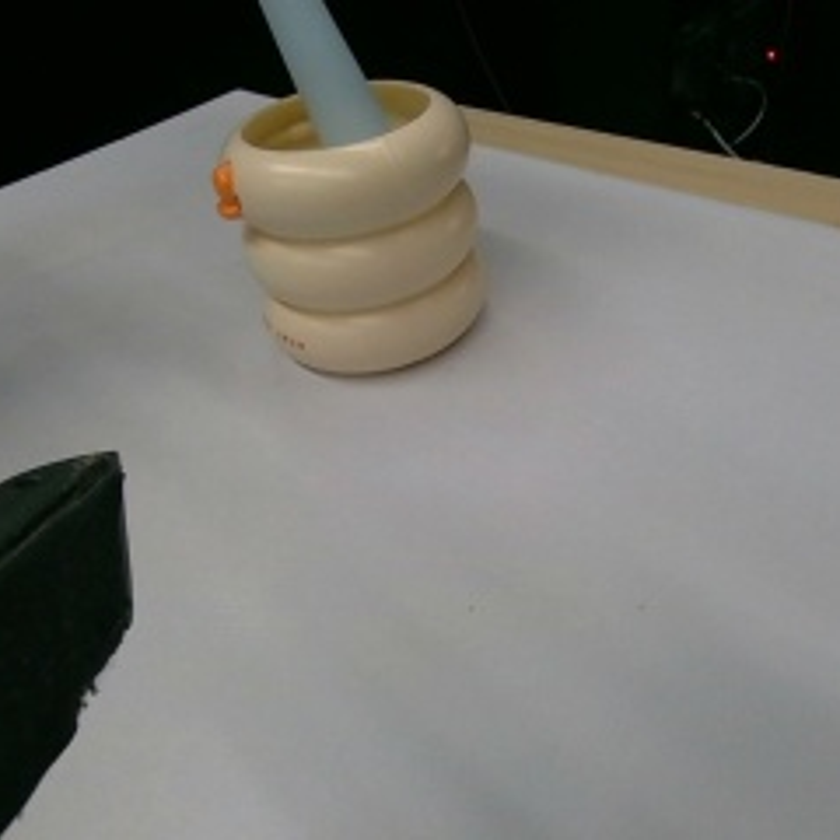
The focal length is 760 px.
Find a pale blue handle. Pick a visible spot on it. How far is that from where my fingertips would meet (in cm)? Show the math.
Where the fingertips would meet: at (483, 464), depth: about 11.2 cm
Pale blue handle: at (348, 120), depth: about 30.5 cm
Forward = object depth - fingertip depth = 30.5 - 11.2 = 19.3 cm
Right of the fingertips: about -3.9 cm
Down from the fingertips: about -12.7 cm
Straight-line distance = sqrt(forward^2 + right^2 + down^2) = sqrt(19.3^2 + (-3.9)^2 + (-12.7)^2) = 23.4 cm
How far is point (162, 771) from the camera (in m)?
0.211
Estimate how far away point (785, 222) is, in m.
0.383
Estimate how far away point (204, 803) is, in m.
0.203
